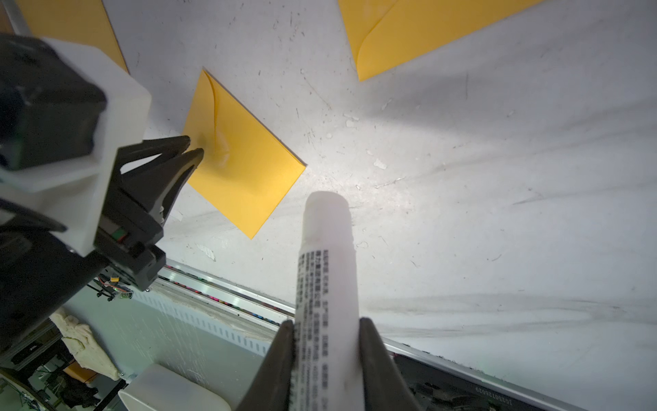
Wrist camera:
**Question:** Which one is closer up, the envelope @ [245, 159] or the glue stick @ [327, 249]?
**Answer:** the glue stick

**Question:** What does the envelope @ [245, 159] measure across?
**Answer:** about 11.0 cm

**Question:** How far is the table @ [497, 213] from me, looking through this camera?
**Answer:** about 16.4 cm

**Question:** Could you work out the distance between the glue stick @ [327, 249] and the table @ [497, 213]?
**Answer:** about 14.2 cm

